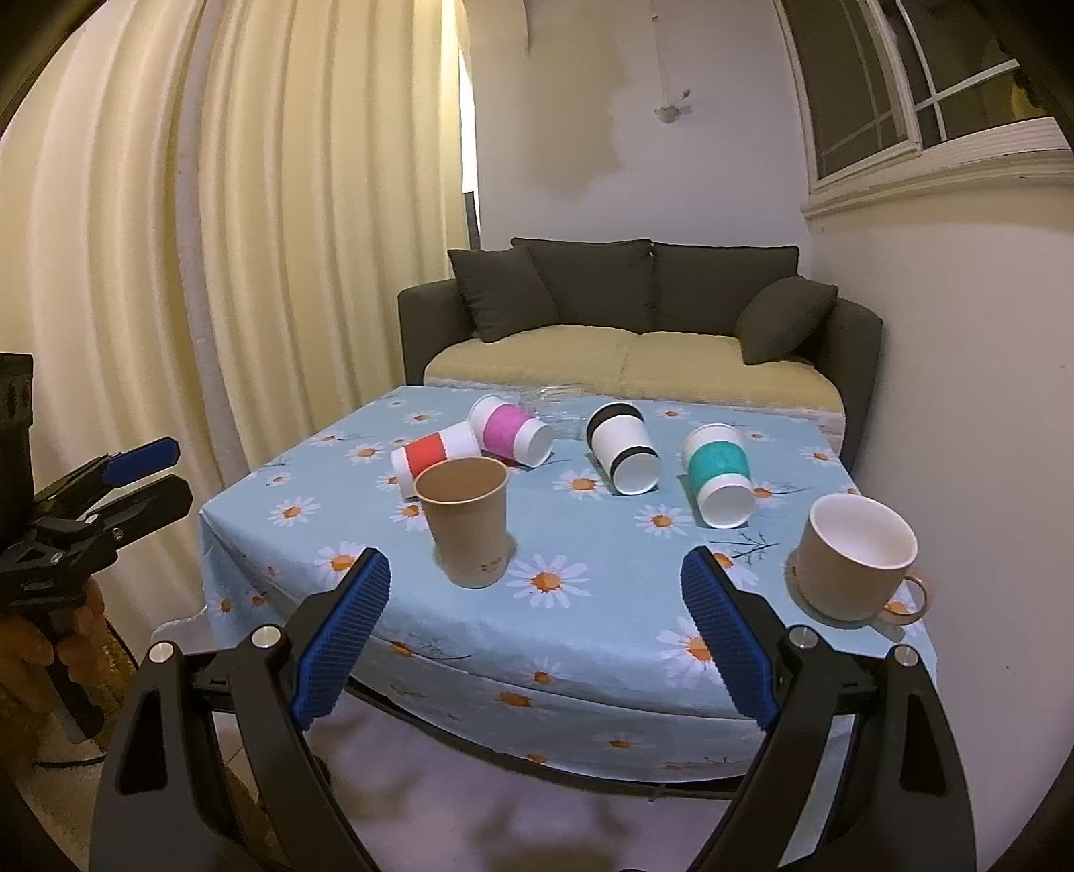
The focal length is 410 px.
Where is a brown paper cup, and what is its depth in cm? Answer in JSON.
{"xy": [475, 519], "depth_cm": 28.3}
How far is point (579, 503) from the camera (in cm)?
42.2
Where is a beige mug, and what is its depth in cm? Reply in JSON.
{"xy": [866, 528], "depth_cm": 24.5}
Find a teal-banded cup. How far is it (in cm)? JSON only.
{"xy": [713, 455], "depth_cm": 37.3}
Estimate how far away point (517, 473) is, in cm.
48.4
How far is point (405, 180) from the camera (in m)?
1.291
